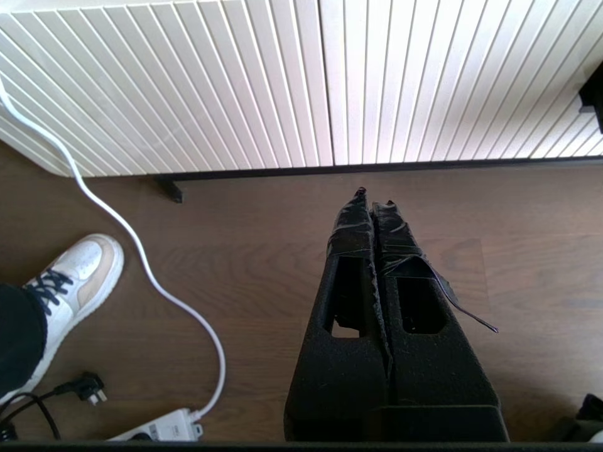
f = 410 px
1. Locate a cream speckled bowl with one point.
Not in this picture.
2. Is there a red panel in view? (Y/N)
N.
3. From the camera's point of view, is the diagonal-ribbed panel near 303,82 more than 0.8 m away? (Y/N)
N.
